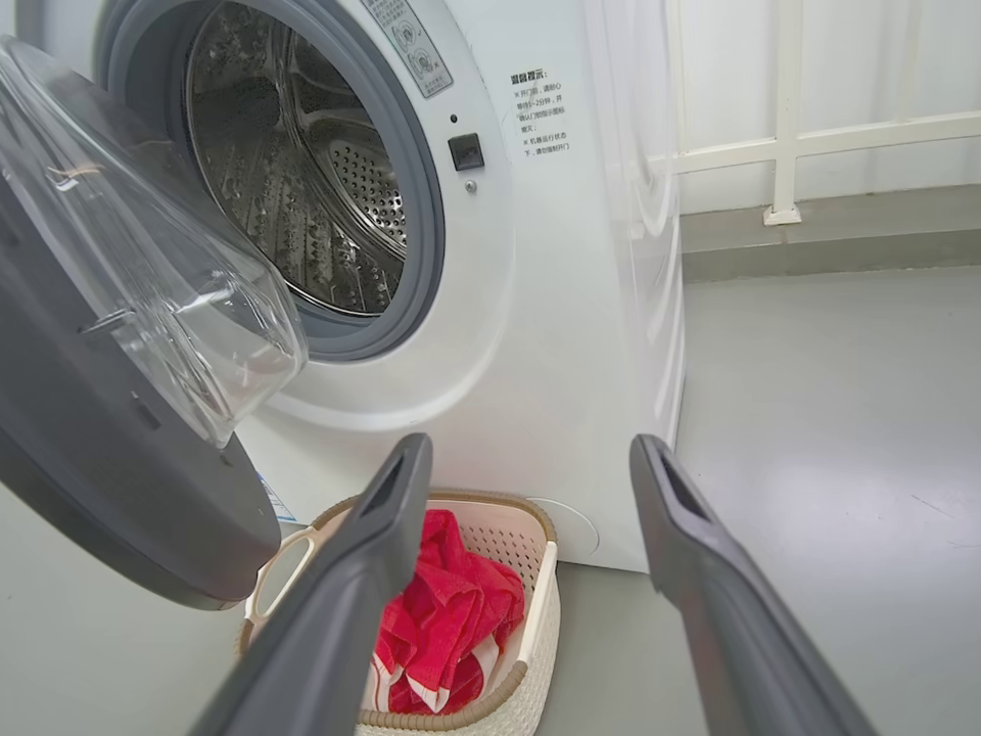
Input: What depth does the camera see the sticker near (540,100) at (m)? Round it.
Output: 0.31 m
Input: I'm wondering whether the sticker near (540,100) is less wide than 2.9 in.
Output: Yep
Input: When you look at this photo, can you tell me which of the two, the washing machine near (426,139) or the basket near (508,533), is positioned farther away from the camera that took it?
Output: The basket
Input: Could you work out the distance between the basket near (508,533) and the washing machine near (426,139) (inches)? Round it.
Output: 16 in
